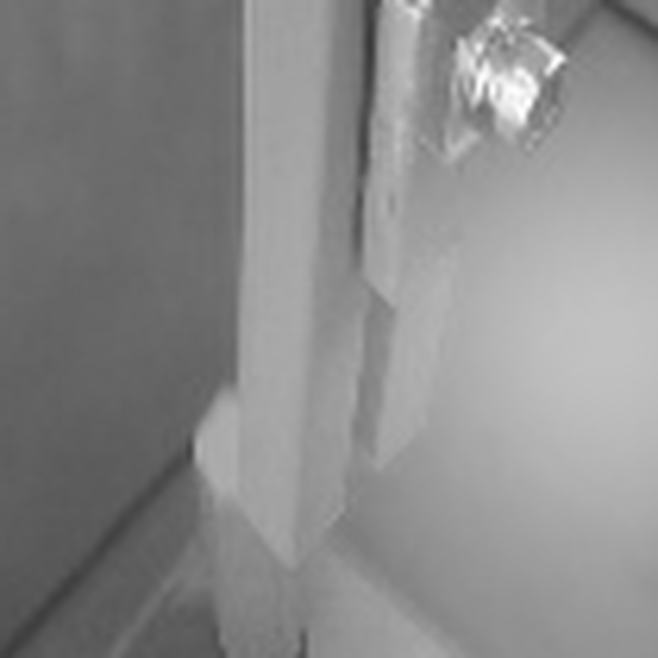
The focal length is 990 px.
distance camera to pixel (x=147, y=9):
462 millimeters
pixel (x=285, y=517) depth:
176 millimeters
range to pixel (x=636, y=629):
437 millimeters
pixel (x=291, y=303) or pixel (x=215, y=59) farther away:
pixel (x=215, y=59)
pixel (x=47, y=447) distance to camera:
431 millimeters
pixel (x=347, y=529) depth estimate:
458 millimeters
